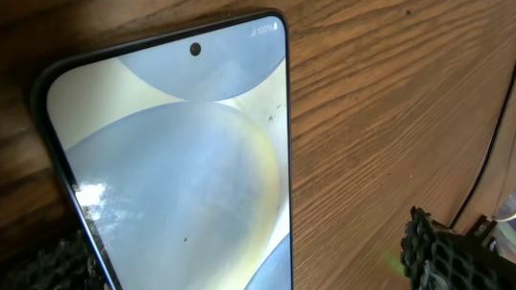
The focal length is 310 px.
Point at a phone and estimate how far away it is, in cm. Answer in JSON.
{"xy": [160, 108], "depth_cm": 8.5}
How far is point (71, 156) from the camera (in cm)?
7.6
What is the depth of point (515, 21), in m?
0.259
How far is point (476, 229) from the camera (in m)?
0.437
